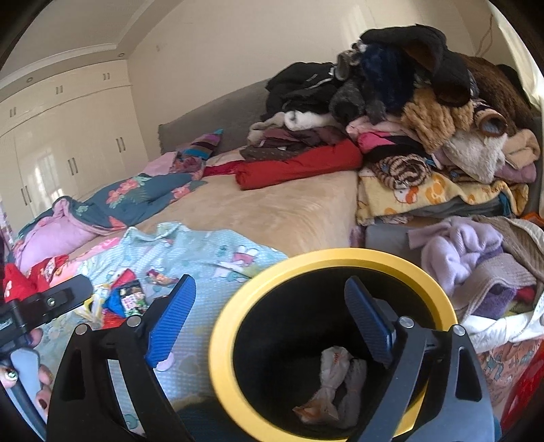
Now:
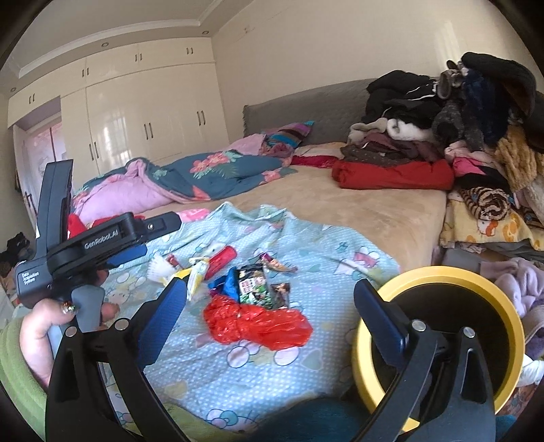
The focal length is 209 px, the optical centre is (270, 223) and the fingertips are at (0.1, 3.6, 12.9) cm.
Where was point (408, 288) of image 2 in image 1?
[285, 280]
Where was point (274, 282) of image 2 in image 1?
[159, 295]
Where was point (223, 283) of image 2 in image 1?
[110, 302]
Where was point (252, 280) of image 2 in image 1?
[132, 296]
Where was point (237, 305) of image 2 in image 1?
[122, 320]
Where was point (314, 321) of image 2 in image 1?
[188, 327]
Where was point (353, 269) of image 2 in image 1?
[229, 271]
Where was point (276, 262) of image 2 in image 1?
[163, 276]
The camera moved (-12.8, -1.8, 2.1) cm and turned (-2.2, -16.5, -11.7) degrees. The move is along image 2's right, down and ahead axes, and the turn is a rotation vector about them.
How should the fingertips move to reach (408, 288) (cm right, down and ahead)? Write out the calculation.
In image 1: (285, 280)
Lens distortion: too large to triangulate
Estimated depth ≈ 25.9 cm
Right of the camera ≈ 21.4 cm
Down from the camera ≈ 10.1 cm
Offset = (right, down, depth) - fingertips = (21.4, 10.1, 25.9) - (0.1, 3.6, 12.9) = (21.3, 6.5, 13.0) cm
Would closing now pinch that exact spot? no
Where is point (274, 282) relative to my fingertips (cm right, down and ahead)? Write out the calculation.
In image 1: (159, 295)
Lens distortion: too large to triangulate
Estimated depth ≈ 35.3 cm
Right of the camera ≈ 0.8 cm
Down from the camera ≈ 10.3 cm
Offset = (right, down, depth) - fingertips = (0.8, 10.3, 35.3) - (0.1, 3.6, 12.9) = (0.7, 6.7, 22.4) cm
Would closing now pinch that exact spot? no
